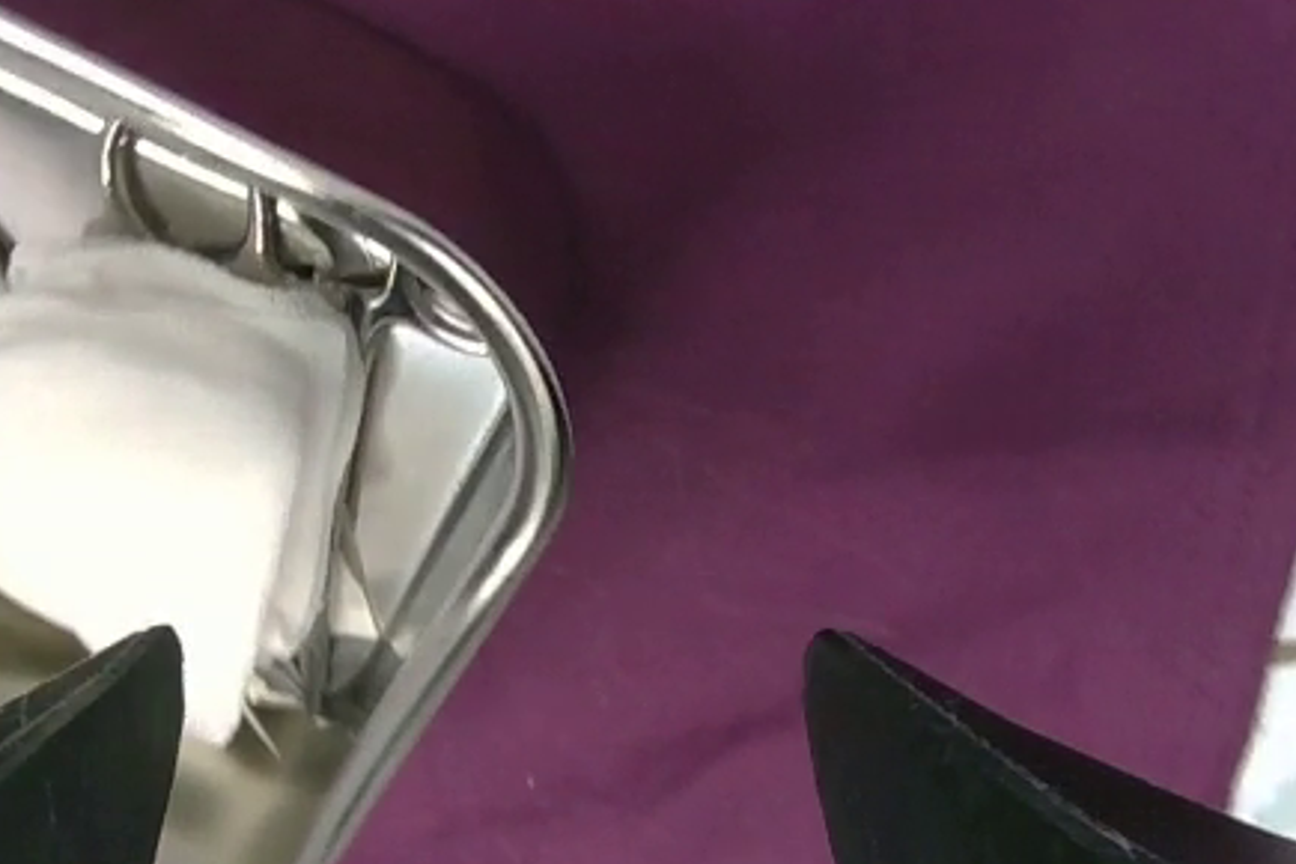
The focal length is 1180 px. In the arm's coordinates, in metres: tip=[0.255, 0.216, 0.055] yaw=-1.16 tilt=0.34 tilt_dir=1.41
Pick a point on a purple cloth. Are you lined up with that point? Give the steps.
Purple cloth: pixel (966, 114)
Where the gripper would land: (575, 464)
Offset right in the picture ≈ 0.044 m
Offset up in the picture ≈ 0.061 m
Picture right, in the arm's axes = (cos(yaw), sin(yaw)) = (cos(-1.16), sin(-1.16)) = (0.399, -0.917)
Picture up, in the arm's axes = (-sin(yaw), cos(yaw)) = (0.917, 0.399)
Move = offset right × picture right + offset up × picture up = 0.044 × (0.399, -0.917) + 0.061 × (0.917, 0.399) = (0.073, -0.016) m
Target = tip + move = (0.255, 0.216) + (0.073, -0.016) = (0.328, 0.200) m
Length of the move = √(0.073² + (-0.016)²) = 0.075 m
Lined up (within 0.02 m)? 0.075 ≥ 0.02, so no
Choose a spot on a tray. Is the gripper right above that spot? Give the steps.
Tray: pixel (463, 457)
Where the gripper would land: (575, 464)
Offset right in the picture ≈ -0.017 m
Offset up in the picture ≈ 0.000 m
Picture right, in the arm's axes = (cos(yaw), sin(yaw)) = (cos(-1.16), sin(-1.16)) = (0.399, -0.917)
Picture up, in the arm's axes = (-sin(yaw), cos(yaw)) = (0.917, 0.399)
Move = offset right × picture right + offset up × picture up = -0.017 × (0.399, -0.917) + 0.000 × (0.917, 0.399) = (-0.007, 0.016) m
Target = tip + move = (0.255, 0.216) + (-0.007, 0.016) = (0.248, 0.232) m
Length of the move = √((-0.007)² + 0.016²) = 0.017 m
Lined up (within 0.02 m)? 0.017 < 0.02, so yes
